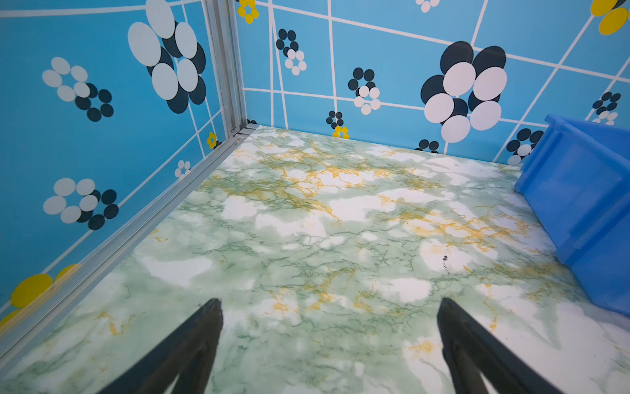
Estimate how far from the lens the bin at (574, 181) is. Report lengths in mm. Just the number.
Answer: 265
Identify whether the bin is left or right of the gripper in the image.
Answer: right
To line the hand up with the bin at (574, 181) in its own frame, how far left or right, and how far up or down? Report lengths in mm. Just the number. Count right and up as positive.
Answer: [303, -28]
